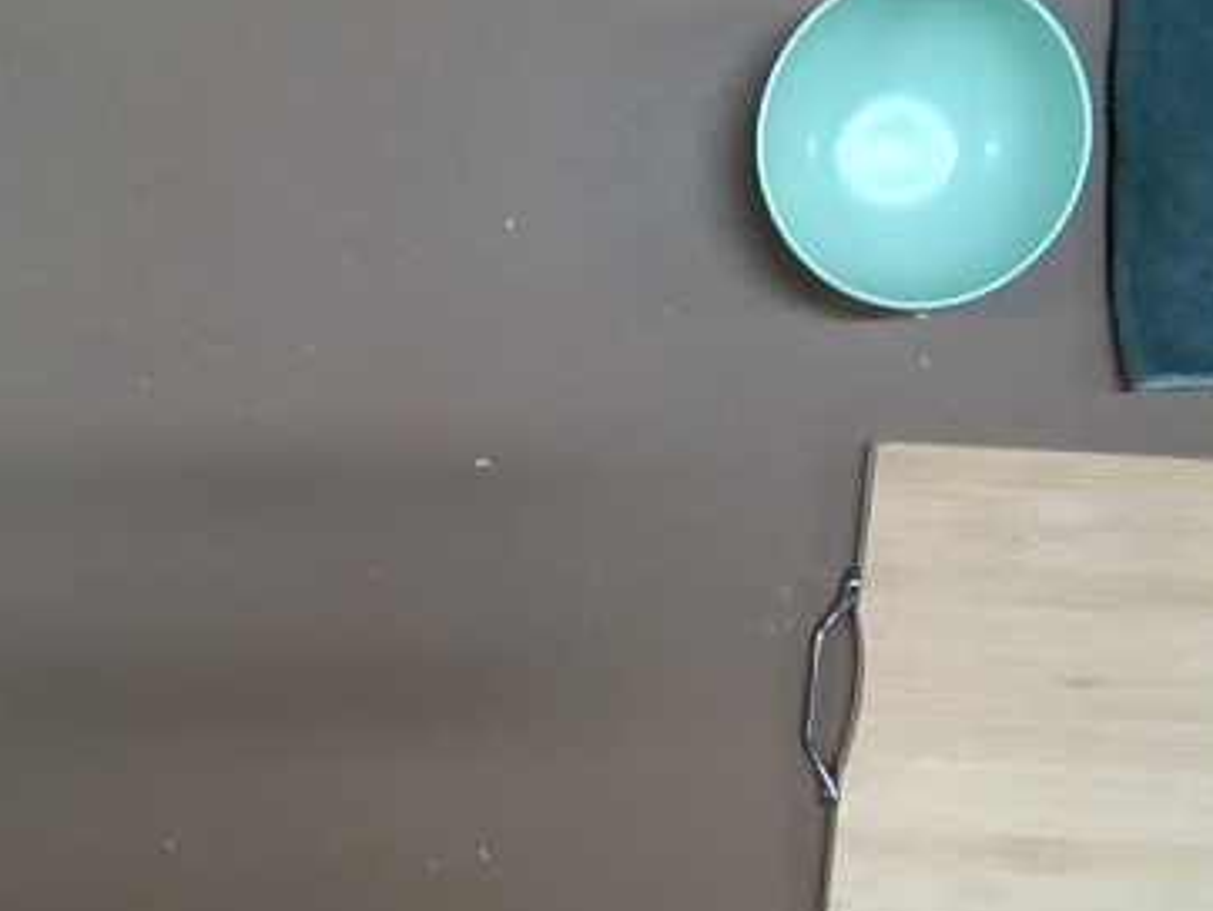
If the arm reached for the image centre instead of the wooden cutting board @ [1157, 691], which way would it be off from the wooden cutting board @ [1157, 691], left or right?
Left.

Suppose a fan blew on the mint-green bowl @ [923, 135] from the side that faces away from the centre of the picture. Which way would it get pushed, right or left?
Left.

